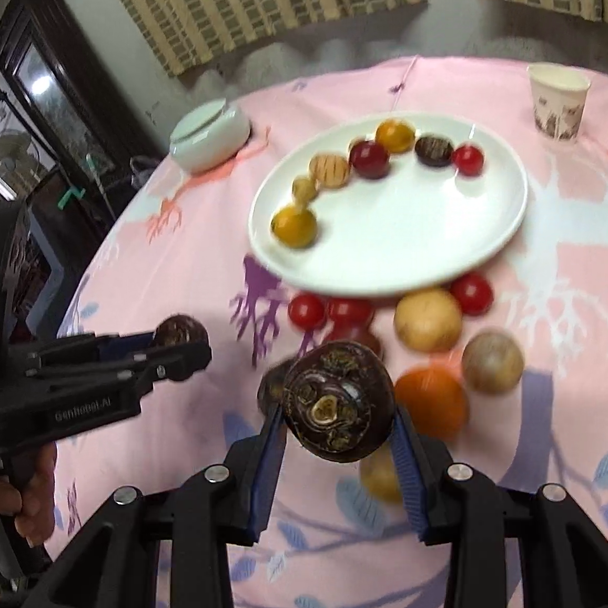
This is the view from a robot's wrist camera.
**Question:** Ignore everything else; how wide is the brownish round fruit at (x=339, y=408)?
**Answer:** 1.6 inches

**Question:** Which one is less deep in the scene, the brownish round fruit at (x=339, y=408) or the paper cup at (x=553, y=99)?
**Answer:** the brownish round fruit

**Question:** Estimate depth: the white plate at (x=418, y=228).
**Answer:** 10.2 inches

